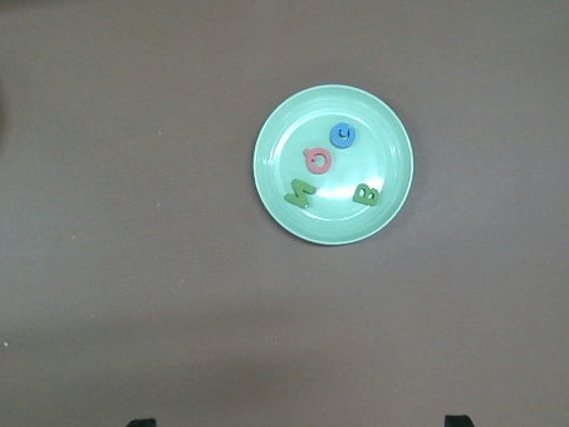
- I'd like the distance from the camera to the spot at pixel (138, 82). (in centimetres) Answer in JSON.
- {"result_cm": 65.3}
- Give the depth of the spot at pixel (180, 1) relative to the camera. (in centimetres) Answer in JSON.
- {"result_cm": 65.7}
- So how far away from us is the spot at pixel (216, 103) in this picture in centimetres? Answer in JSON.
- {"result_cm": 64.3}
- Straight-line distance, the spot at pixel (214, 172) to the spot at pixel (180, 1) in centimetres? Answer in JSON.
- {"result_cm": 22.4}
